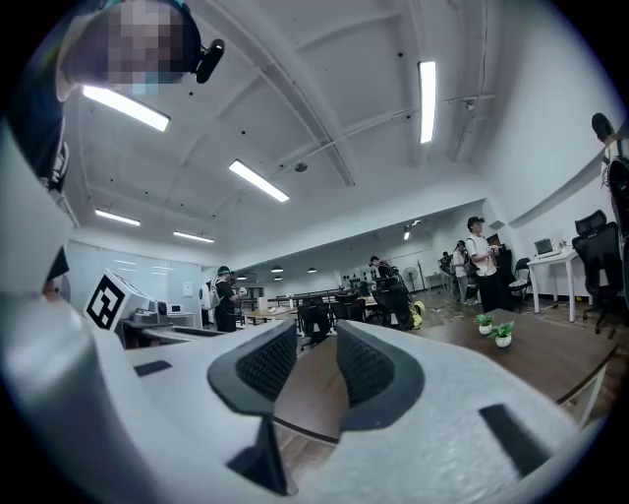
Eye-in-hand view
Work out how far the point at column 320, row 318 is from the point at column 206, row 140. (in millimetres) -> 3751
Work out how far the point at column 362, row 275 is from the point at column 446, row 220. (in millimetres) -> 3461
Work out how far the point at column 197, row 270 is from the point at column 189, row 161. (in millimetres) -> 3764
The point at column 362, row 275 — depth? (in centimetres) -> 456.4
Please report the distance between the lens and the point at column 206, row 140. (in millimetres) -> 1943
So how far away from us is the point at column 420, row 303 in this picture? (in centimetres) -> 182.8
